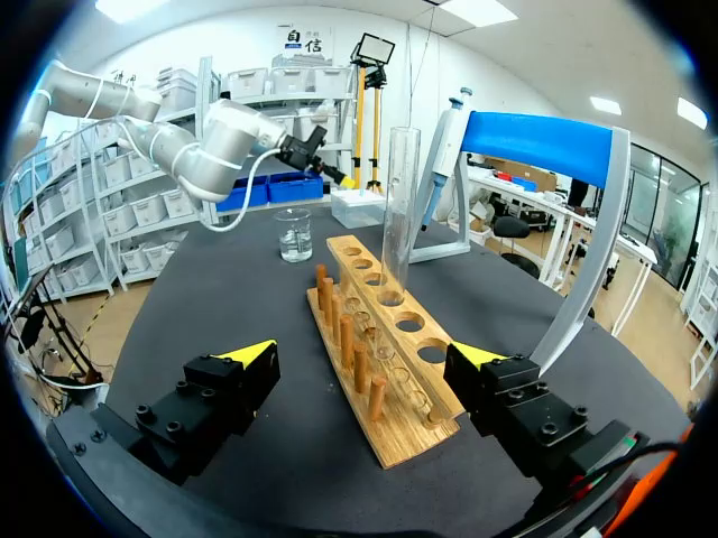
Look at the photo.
The direct distance between the tube at (399, 203) and the spot at (294, 335) works out to 20 cm.
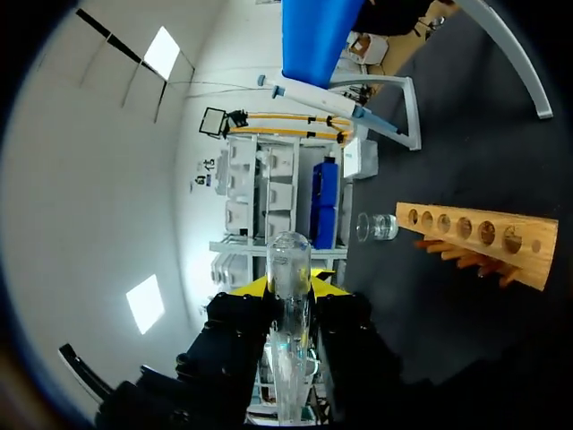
The direct distance between the spot at (271, 176) and the spot at (145, 243) works out to 169 cm.
